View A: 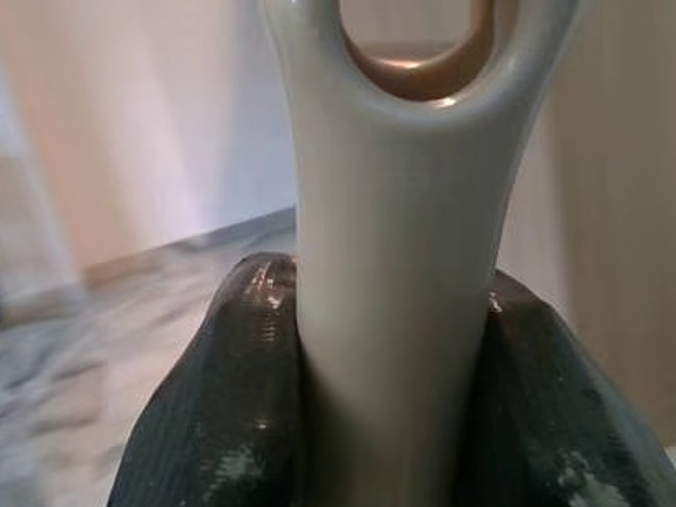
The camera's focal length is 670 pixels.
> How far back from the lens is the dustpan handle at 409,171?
Approx. 0.060 m
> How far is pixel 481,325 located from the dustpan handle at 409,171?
Approx. 0.022 m
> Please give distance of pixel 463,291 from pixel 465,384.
Approx. 0.013 m
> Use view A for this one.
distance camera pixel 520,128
Approx. 0.063 m
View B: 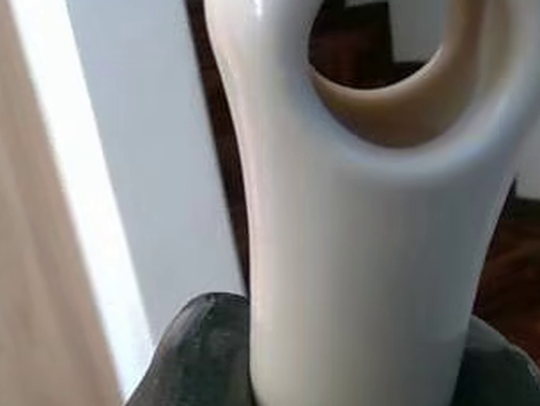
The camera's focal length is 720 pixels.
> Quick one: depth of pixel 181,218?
Approx. 0.895 m
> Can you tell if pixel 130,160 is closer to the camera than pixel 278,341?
No
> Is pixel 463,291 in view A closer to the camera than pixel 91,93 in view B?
Yes
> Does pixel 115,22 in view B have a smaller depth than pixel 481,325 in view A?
No
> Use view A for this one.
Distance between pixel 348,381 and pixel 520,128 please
Approx. 0.030 m
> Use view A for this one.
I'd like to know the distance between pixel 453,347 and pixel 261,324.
Approx. 0.020 m
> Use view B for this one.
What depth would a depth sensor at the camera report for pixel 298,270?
Approx. 0.060 m
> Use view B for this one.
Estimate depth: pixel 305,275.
Approx. 0.060 m
